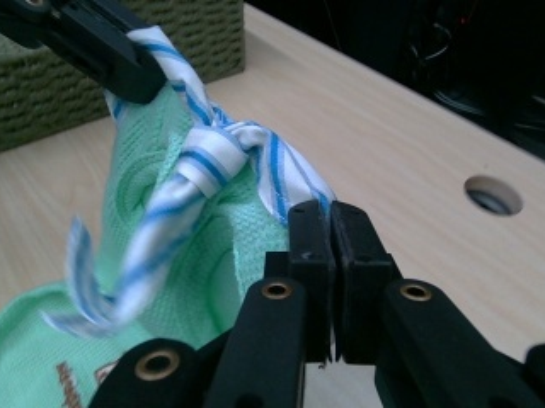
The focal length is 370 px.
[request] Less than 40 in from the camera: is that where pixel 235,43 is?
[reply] Yep.
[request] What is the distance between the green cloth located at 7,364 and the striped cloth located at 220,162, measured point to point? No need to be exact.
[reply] 7 in.
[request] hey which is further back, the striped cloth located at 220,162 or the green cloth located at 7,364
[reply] The green cloth.
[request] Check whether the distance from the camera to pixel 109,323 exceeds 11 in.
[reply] Nope.
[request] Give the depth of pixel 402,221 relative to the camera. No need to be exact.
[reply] 11 in.
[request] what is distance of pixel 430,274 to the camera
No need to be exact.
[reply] 10 in.
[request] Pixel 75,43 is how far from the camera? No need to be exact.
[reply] 5 in.
